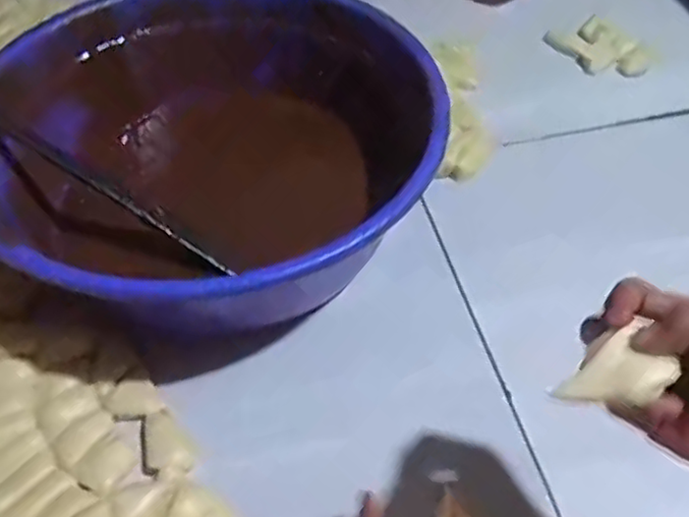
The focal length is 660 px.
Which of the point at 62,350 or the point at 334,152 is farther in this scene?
the point at 334,152

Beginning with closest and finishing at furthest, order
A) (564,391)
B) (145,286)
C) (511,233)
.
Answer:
(564,391), (145,286), (511,233)

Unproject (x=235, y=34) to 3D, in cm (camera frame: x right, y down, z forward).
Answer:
(-11.9, -24.6, 72.6)

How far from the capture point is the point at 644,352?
1.062 ft

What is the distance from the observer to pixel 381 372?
67.1cm

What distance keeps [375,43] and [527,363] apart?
0.39 metres

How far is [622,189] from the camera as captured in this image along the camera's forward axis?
0.72 metres

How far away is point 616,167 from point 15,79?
62.3 cm

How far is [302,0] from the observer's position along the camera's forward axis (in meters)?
0.69

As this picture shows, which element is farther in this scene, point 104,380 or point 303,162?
point 303,162

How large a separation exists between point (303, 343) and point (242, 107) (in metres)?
0.29

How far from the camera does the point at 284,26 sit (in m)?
0.71

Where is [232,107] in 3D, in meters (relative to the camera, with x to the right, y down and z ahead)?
(-0.127, -0.172, 0.754)

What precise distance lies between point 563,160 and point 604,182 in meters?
0.05

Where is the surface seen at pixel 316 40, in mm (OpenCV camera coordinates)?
(-30, -236, 713)

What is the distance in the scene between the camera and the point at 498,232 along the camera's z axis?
782 millimetres

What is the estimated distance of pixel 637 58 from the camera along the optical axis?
845 mm

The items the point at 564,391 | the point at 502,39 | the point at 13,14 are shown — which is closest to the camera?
the point at 564,391

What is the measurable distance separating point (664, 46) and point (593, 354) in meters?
0.86

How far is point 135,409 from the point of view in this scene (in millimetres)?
550

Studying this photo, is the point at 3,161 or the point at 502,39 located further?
the point at 502,39

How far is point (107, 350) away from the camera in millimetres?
574

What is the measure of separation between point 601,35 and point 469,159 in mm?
296
